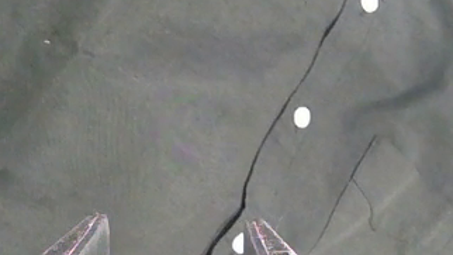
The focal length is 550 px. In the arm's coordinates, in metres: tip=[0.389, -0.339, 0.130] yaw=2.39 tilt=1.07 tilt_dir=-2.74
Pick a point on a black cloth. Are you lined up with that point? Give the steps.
Black cloth: pixel (92, 47)
Where the gripper would land, going straight down: (36, 217)
Error right in the image ≈ 0.024 m
Error up in the image ≈ 0.076 m
Image right, in the arm's axes = (cos(yaw), sin(yaw)) = (cos(2.39), sin(2.39)) = (-0.731, 0.683)
Image up, in the arm's axes = (-sin(yaw), cos(yaw)) = (-0.683, -0.731)
Move = error right × image right + error up × image up = 0.024 × (-0.731, 0.683) + 0.076 × (-0.683, -0.731) = (-0.069, -0.039) m
New position = tip + move = (0.389, -0.339) + (-0.069, -0.039) = (0.320, -0.378) m
Length of the move = √((-0.069)² + (-0.039)²) = 0.079 m
Lined up (within 0.02 m)? 0.079 ≥ 0.02, so no
